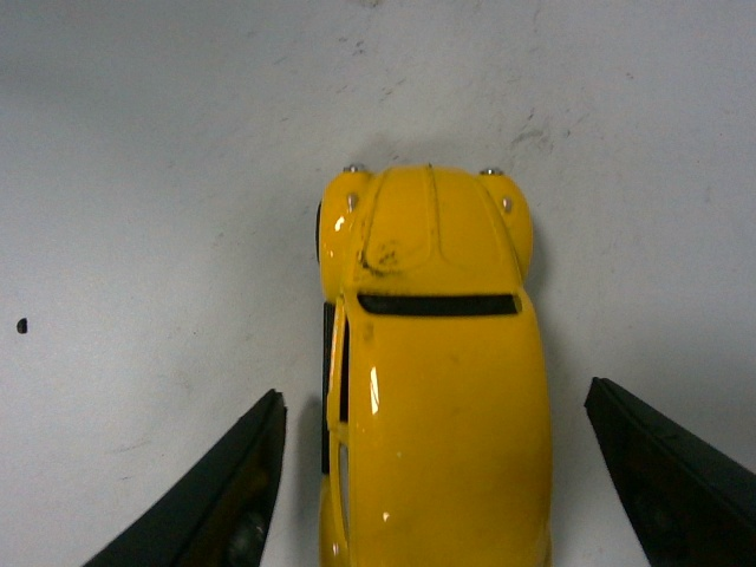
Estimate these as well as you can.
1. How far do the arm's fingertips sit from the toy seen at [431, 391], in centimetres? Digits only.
1.8
